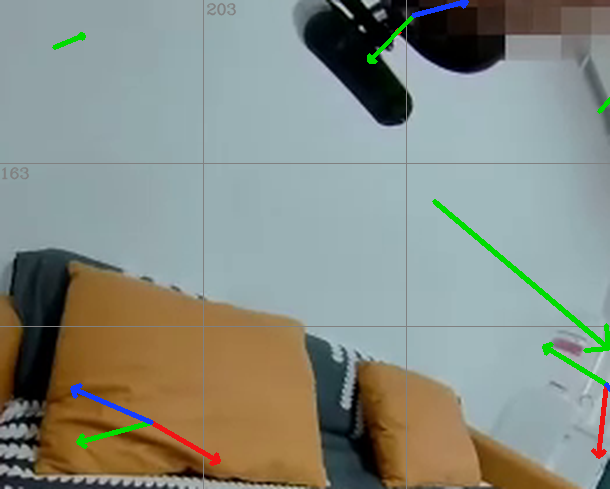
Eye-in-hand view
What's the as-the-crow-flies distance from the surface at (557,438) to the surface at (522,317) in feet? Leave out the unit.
2.2

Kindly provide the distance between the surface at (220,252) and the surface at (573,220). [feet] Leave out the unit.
7.1

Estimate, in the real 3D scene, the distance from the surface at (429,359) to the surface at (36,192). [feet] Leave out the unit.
4.5

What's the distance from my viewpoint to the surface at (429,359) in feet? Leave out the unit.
4.2

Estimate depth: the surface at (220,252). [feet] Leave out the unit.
2.8

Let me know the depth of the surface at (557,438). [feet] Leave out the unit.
4.8

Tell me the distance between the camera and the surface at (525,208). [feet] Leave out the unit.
5.2

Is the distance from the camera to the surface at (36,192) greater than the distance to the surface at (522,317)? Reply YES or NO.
NO

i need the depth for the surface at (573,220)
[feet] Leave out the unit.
6.5

